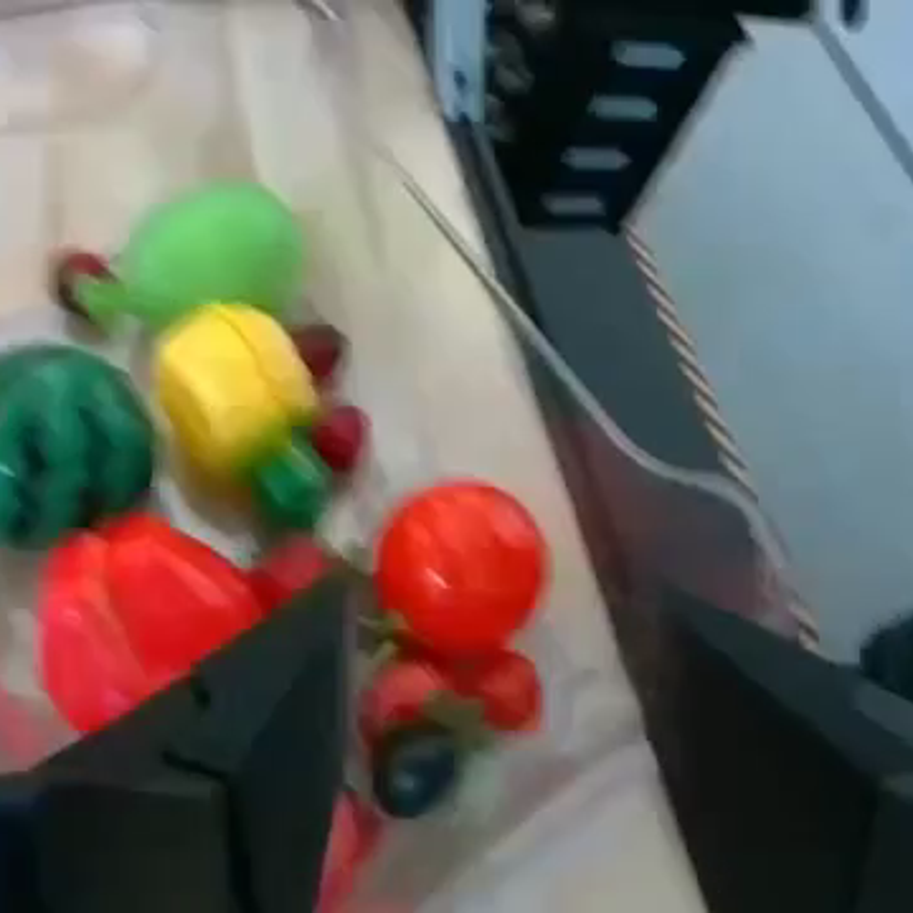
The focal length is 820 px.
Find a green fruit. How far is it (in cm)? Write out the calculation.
Pixel: (211, 249)
Edge pixels: (116, 263), (302, 241)
Span in pixels = √((302 - 116)² + (263 - 241)²) = 187 px
True span ≈ 6.7 cm
Distance from the camera = focal length · true span / span in pixels = 820 · 6.7 / 187 = 29.4 cm
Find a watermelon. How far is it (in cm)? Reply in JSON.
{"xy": [39, 445], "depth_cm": 21.2}
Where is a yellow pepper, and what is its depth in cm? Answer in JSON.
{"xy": [237, 394], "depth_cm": 25.3}
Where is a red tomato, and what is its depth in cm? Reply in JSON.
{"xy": [460, 564], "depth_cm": 24.2}
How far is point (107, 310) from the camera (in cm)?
28.6
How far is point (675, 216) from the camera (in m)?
1.78
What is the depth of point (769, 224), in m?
1.85
